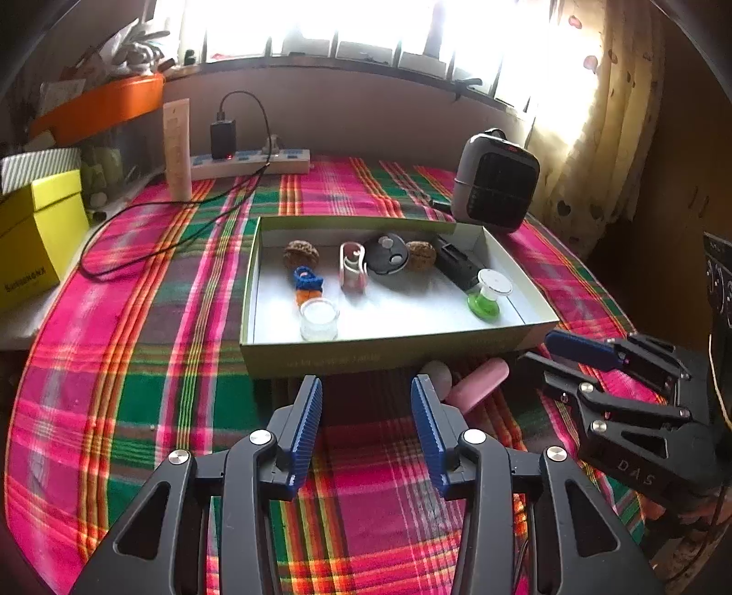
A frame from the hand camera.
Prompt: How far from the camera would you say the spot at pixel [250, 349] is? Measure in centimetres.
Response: 14.1

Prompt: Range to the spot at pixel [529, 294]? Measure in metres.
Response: 0.235

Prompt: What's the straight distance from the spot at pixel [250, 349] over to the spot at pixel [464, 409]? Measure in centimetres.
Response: 12.6

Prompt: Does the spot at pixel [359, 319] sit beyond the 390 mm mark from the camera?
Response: no

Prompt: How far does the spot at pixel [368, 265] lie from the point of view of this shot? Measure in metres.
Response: 0.251

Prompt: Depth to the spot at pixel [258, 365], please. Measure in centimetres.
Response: 15.1

